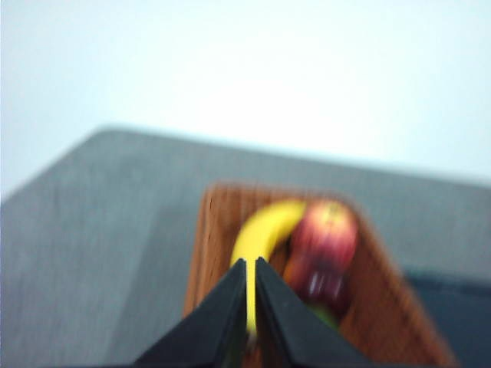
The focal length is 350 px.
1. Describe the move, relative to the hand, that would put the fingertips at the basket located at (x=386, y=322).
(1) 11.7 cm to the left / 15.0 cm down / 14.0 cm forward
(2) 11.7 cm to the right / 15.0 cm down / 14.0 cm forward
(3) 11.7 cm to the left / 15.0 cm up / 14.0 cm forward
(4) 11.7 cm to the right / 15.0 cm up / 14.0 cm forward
(2)
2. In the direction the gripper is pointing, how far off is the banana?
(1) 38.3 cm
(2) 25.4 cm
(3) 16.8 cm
(2)
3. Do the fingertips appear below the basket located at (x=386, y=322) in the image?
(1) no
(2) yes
(1)
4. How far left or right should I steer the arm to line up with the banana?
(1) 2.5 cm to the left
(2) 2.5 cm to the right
(2)
